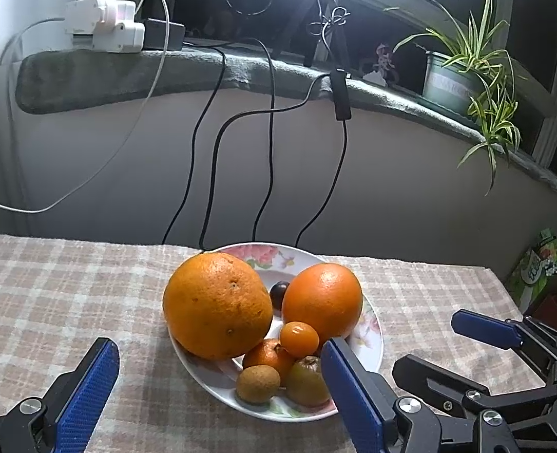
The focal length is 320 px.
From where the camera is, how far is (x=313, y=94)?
0.39 metres

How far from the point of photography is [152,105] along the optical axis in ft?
1.20

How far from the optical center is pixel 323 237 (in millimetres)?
536

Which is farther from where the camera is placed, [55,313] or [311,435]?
[55,313]

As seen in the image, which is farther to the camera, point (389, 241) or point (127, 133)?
point (389, 241)

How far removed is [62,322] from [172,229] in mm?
275

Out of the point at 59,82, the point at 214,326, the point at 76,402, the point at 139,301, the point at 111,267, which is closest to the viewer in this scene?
the point at 76,402

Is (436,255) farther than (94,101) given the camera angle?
Yes

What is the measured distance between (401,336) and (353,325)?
0.10 metres

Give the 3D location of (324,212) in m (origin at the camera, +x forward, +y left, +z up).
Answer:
(0.507, -0.074, 0.023)

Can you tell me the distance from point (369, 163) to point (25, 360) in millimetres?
495

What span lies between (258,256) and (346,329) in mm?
117

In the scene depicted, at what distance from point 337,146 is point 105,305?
1.208ft

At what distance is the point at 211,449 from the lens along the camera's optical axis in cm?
16.6

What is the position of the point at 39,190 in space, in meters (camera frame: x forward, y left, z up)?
(0.386, 0.364, 0.067)

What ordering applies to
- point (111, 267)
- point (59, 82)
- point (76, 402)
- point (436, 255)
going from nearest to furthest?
point (76, 402) → point (111, 267) → point (59, 82) → point (436, 255)

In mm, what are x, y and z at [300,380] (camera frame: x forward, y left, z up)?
(183, -17, -97)

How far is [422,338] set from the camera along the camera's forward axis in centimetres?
30.1

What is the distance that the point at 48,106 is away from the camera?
318 millimetres

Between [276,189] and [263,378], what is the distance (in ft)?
1.09

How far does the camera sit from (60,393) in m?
0.06

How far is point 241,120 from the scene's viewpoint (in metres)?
0.40

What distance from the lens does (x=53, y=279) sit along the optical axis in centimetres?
24.0
